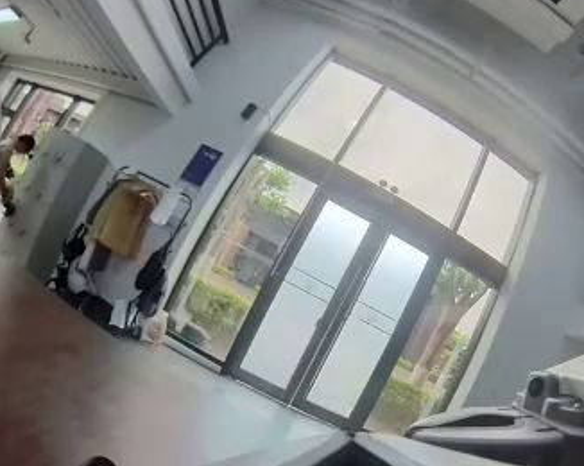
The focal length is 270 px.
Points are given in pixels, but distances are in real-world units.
Q: I'd like to know the distance between point [479, 440] and point [273, 244]. Roughly is fine.
A: 3.2 meters
Q: Give an estimate of the distance between point [403, 180] and point [577, 140]. Roughly is fine.
A: 2.6 meters
Q: Tell me the distance between point [418, 135] and point [138, 341]. Roughly is fine.
A: 4.3 meters
Q: Depth reading at point [296, 142]? Roughly is fine.
A: 3.6 meters
Q: Estimate the camera's range to point [479, 440]. Roughly is fine.
A: 0.1 meters
